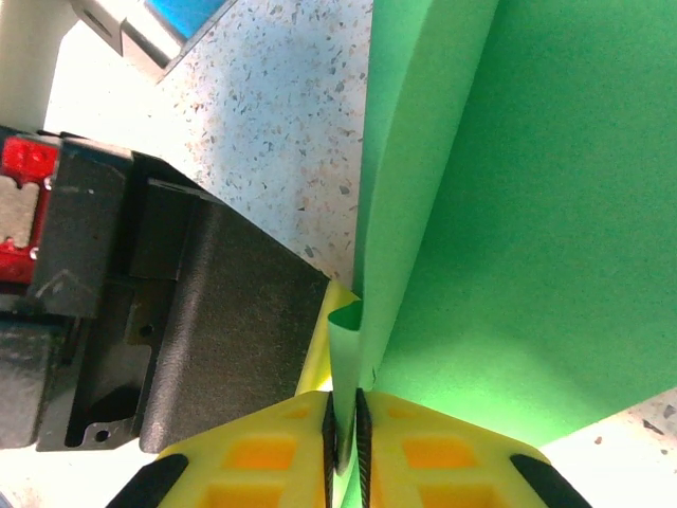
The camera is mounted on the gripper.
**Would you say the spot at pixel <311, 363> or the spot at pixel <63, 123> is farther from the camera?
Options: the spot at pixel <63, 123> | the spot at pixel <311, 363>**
the spot at pixel <63, 123>

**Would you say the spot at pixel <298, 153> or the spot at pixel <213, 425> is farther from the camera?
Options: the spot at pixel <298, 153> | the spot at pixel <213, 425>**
the spot at pixel <298, 153>

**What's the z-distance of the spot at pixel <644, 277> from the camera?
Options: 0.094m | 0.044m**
0.094m

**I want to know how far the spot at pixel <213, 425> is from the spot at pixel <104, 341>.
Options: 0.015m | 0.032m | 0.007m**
0.032m

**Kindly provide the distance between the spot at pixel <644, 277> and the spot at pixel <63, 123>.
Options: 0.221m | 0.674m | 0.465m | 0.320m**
0.320m

